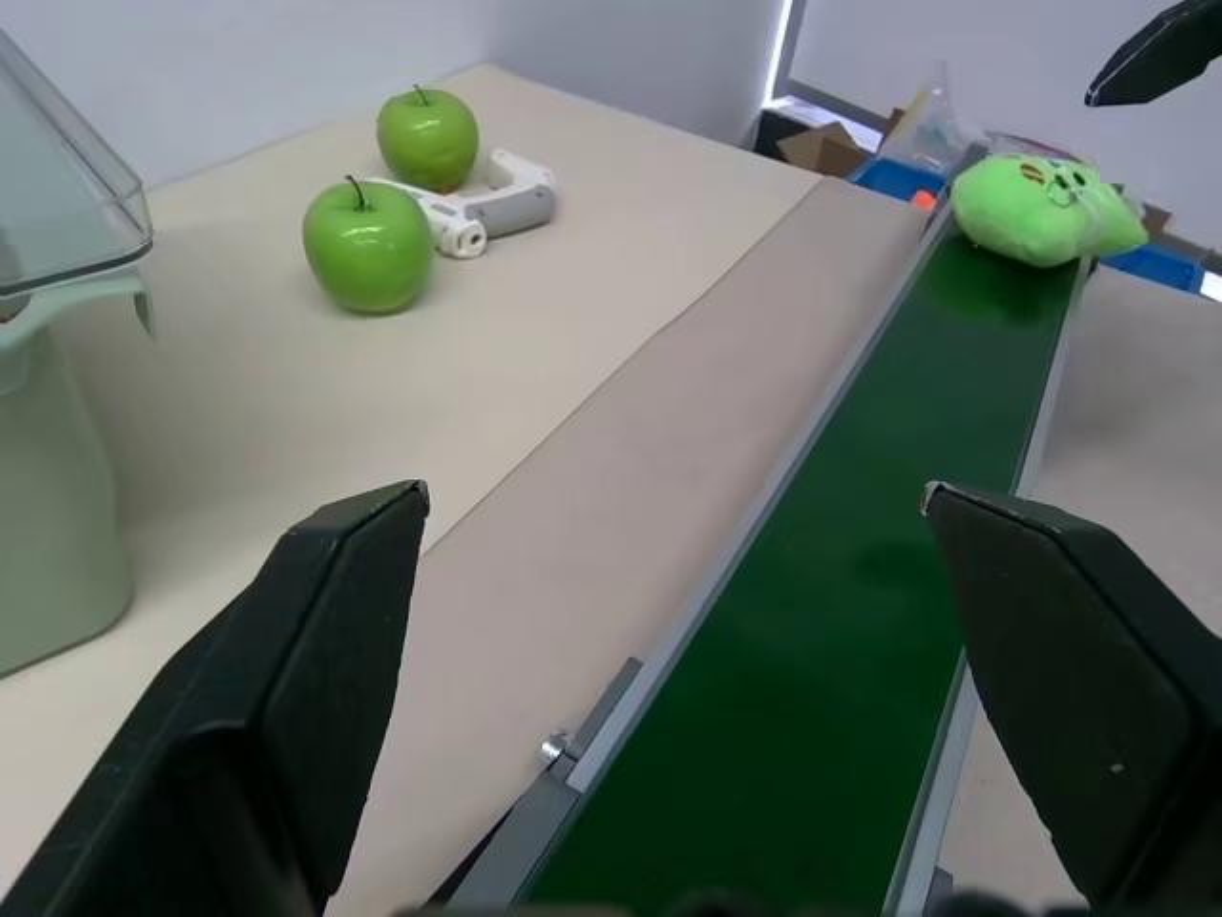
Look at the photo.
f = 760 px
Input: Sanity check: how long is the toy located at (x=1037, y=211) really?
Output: 11 centimetres
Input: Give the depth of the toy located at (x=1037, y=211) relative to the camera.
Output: 47 centimetres
